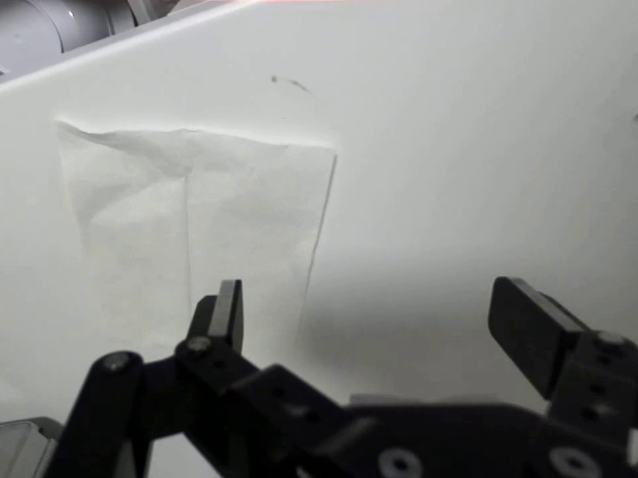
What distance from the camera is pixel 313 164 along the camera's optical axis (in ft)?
0.859

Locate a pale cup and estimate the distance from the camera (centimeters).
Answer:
(18,36), 34.1 centimeters

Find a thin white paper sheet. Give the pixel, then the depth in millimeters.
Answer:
[208, 219], 281 millimeters

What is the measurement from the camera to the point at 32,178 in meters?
0.256

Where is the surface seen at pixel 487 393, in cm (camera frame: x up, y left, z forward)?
(-13.6, -14.7, 41.8)

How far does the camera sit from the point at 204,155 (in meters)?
0.253

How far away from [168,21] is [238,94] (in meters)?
0.047

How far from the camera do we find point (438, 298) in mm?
338

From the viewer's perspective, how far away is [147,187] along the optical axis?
0.264 meters

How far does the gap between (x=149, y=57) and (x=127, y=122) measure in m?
0.039

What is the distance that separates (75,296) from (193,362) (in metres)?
0.259

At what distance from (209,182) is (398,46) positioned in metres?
0.126

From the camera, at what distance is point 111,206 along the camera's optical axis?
0.272m

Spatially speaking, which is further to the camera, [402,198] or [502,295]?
[402,198]

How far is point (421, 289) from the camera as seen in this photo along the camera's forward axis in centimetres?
33.1

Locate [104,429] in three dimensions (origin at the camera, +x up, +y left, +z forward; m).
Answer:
(-0.036, 0.041, 0.083)

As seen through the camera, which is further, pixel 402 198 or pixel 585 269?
pixel 585 269

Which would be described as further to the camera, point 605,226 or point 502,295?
point 605,226

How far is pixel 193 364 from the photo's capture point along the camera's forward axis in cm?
10.7
